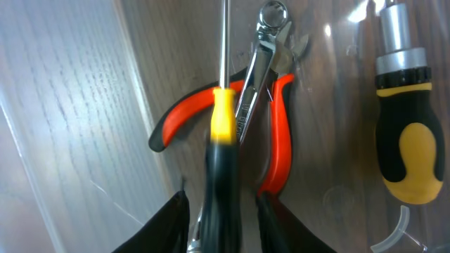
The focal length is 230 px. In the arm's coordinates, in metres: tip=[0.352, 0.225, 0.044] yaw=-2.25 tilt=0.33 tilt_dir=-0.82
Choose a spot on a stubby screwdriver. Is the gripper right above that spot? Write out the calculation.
Stubby screwdriver: pixel (412, 126)
Spot straight below the gripper: (222, 209)
Offset right in the picture ≈ 0.099 m
Offset up in the picture ≈ 0.033 m
Picture right, in the arm's axes = (cos(yaw), sin(yaw)) = (cos(-2.25), sin(-2.25)) = (-0.628, -0.778)
Picture up, in the arm's axes = (-sin(yaw), cos(yaw)) = (0.778, -0.628)
Move = offset right × picture right + offset up × picture up = 0.099 × (-0.628, -0.778) + 0.033 × (0.778, -0.628) = (-0.036, -0.098) m
New position = tip + move = (0.352, 0.225) + (-0.036, -0.098) = (0.316, 0.127) m
Distance to move = √((-0.036)² + (-0.098)²) = 0.104 m
Lined up (within 0.02 m)? 0.104 ≥ 0.02, so no
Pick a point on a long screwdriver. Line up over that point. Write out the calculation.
Long screwdriver: pixel (224, 126)
Spot straight below the gripper: (222, 209)
Offset right in the picture ≈ 0.000 m
Offset up in the picture ≈ 0.035 m
Picture right, in the arm's axes = (cos(yaw), sin(yaw)) = (cos(-2.25), sin(-2.25)) = (-0.628, -0.778)
Picture up, in the arm's axes = (-sin(yaw), cos(yaw)) = (0.778, -0.628)
Move = offset right × picture right + offset up × picture up = 0.000 × (-0.628, -0.778) + 0.035 × (0.778, -0.628) = (0.027, -0.022) m
New position = tip + move = (0.352, 0.225) + (0.027, -0.022) = (0.379, 0.203) m
Distance to move = √(0.027² + (-0.022)²) = 0.035 m
Lined up before the move (within 0.02 m)? 0.035 ≥ 0.02, so no
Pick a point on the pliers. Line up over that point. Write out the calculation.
Pliers: pixel (279, 140)
Spot straight below the gripper: (222, 209)
Offset right in the picture ≈ 0.036 m
Offset up in the picture ≈ 0.022 m
Picture right, in the arm's axes = (cos(yaw), sin(yaw)) = (cos(-2.25), sin(-2.25)) = (-0.628, -0.778)
Picture up, in the arm's axes = (-sin(yaw), cos(yaw)) = (0.778, -0.628)
Move = offset right × picture right + offset up × picture up = 0.036 × (-0.628, -0.778) + 0.022 × (0.778, -0.628) = (-0.005, -0.042) m
New position = tip + move = (0.352, 0.225) + (-0.005, -0.042) = (0.347, 0.183) m
Distance to move = √((-0.005)² + (-0.042)²) = 0.042 m
Lined up before the move (within 0.02 m)? 0.042 ≥ 0.02, so no
